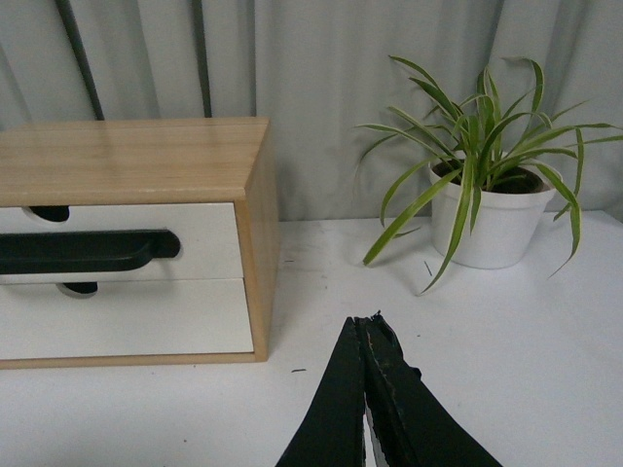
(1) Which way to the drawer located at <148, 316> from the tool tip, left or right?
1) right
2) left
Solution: 2)
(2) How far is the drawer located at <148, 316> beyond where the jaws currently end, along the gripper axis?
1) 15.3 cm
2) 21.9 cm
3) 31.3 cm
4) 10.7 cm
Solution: 2)
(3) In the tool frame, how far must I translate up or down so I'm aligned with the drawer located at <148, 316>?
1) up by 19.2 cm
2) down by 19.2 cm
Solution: 2)
